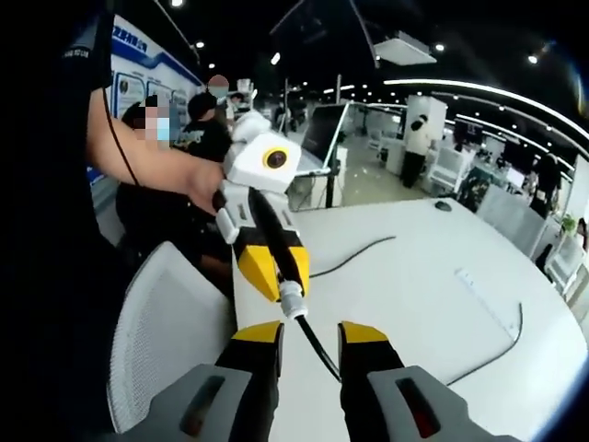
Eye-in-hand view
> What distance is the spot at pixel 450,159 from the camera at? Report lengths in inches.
approx. 78.1 in
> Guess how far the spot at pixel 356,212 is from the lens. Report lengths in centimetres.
approx. 70.6 cm
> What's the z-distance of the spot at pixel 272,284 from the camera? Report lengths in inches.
approx. 5.4 in
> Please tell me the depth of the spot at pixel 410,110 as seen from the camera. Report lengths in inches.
approx. 149.6 in
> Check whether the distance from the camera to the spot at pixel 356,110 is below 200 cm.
no
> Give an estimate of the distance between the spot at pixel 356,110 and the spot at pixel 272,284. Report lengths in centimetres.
approx. 569.5 cm
